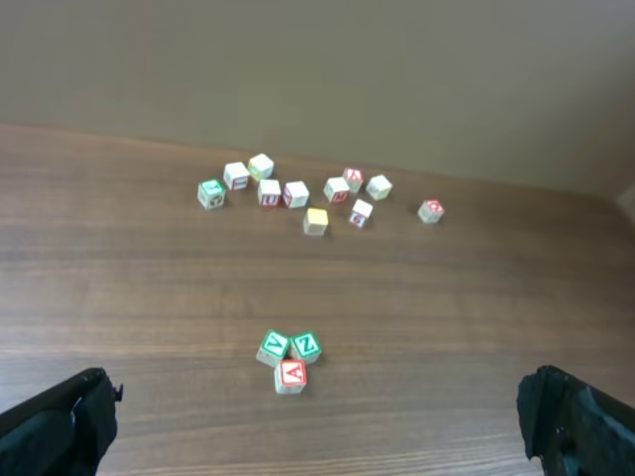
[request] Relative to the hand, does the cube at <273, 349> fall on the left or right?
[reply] left
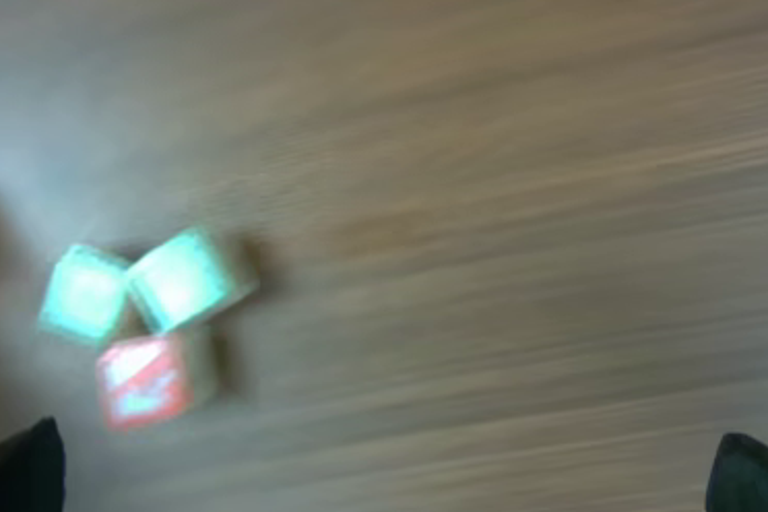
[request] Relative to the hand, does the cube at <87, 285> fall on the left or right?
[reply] left
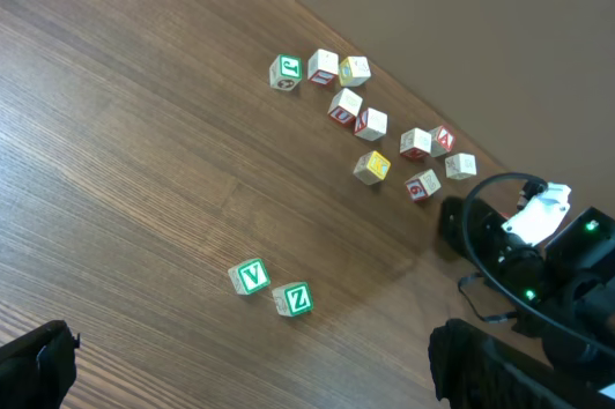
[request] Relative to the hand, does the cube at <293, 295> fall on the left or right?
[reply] right
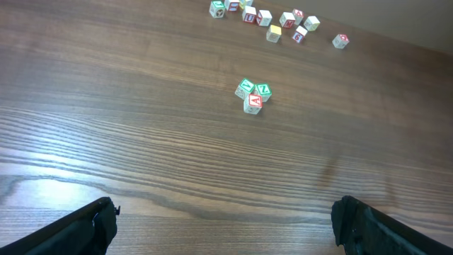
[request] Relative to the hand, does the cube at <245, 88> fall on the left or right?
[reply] right
